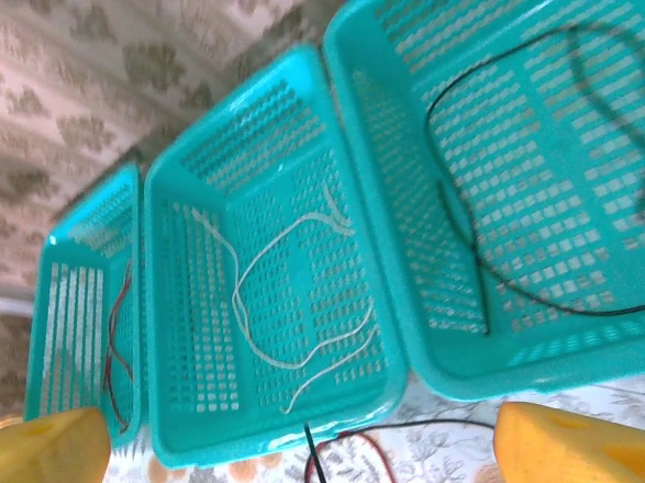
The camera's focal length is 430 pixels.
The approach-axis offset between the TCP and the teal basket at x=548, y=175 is 26.9 cm.
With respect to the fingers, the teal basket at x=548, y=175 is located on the right.
